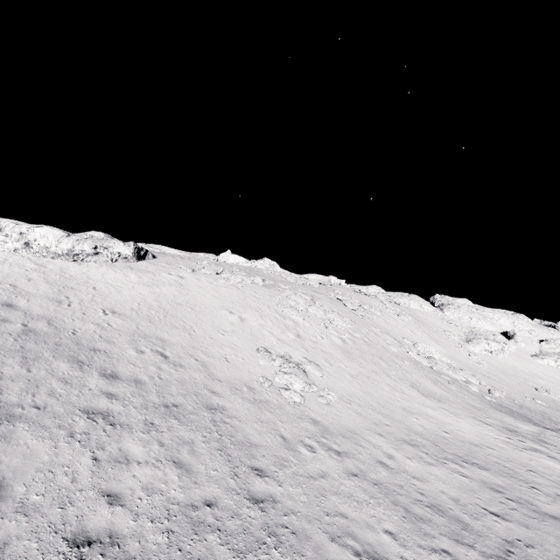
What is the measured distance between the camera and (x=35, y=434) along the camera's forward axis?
24.3ft

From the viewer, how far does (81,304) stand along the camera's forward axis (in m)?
16.3

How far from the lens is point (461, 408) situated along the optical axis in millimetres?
20438

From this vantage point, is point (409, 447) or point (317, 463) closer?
point (317, 463)

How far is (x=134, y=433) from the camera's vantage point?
8734mm

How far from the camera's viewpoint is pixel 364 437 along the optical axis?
1295cm

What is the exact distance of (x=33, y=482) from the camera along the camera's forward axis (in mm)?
6227

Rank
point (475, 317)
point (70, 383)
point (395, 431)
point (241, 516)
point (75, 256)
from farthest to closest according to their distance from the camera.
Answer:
point (475, 317) > point (75, 256) > point (395, 431) > point (70, 383) > point (241, 516)

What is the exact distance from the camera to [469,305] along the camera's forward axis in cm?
6581

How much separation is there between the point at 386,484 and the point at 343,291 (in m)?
33.7

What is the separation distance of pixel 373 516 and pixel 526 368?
165 feet

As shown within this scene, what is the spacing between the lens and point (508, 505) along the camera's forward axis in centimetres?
1101

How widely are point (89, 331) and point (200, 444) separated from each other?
875cm

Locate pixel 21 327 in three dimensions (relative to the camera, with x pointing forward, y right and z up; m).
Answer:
(12.08, -11.15, -2.06)

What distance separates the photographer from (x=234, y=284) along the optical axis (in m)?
29.2

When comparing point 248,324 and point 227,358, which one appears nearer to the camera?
point 227,358

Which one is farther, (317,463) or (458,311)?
(458,311)

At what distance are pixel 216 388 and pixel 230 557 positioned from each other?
7.02m

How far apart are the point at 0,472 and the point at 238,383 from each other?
870 cm

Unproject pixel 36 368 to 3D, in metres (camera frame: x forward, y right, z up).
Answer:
(9.98, -8.68, -3.16)

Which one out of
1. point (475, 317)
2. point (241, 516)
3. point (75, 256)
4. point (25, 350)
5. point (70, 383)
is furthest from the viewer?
point (475, 317)

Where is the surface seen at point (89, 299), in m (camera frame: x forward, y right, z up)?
(17.48, -11.88, -1.23)

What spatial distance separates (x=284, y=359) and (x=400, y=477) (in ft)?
27.4
